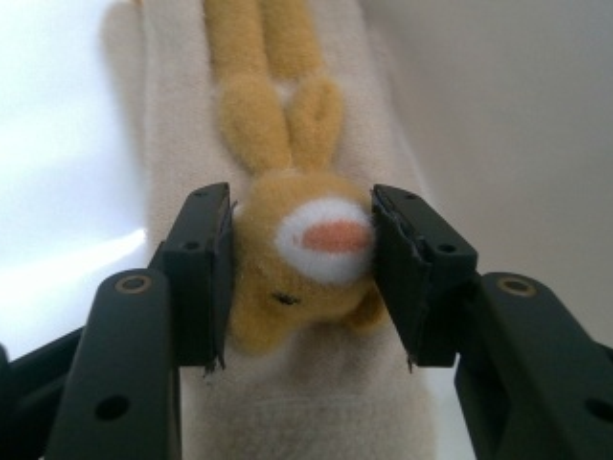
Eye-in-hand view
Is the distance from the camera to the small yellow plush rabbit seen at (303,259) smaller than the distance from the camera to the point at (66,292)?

Yes.

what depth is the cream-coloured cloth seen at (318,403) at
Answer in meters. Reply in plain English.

Relative to the camera, the cream-coloured cloth seen at (318,403) sits at a depth of 0.103 meters.

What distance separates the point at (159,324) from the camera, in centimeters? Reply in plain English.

The range from the camera to the point at (159,324) is 6.4 centimeters.

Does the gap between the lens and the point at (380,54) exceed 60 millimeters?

Yes.

